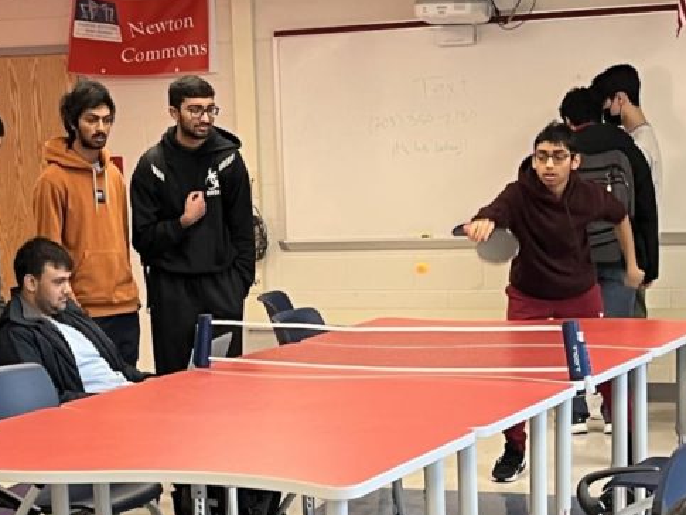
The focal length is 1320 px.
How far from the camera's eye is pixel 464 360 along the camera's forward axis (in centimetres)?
424

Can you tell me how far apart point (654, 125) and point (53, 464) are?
15.4 feet

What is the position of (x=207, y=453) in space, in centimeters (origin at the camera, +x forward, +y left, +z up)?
(296, 31, -44)

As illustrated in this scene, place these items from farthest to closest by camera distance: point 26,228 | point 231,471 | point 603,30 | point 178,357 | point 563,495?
point 26,228, point 603,30, point 178,357, point 563,495, point 231,471

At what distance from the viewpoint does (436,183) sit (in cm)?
726

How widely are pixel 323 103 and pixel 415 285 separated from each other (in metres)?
1.13

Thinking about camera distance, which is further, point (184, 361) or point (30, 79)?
point (30, 79)

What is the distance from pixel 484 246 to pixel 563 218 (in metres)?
0.35

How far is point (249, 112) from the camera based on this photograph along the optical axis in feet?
24.7

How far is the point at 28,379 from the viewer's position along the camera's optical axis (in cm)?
391

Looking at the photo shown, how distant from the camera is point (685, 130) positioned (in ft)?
22.4

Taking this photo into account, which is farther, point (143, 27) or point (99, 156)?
point (143, 27)

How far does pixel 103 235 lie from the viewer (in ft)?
16.2

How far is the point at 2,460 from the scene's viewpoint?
118 inches

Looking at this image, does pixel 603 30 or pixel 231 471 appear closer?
pixel 231 471

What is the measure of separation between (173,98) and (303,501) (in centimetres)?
156

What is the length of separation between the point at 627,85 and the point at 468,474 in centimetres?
392

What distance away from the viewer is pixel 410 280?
737 centimetres

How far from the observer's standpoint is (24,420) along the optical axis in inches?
138

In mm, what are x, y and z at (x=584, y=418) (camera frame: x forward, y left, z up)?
(6594, -1195, -795)

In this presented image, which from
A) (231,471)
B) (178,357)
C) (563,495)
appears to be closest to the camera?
(231,471)

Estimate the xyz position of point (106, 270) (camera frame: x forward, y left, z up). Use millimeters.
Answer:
(4923, 886, -50)

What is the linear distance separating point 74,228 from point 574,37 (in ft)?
10.4
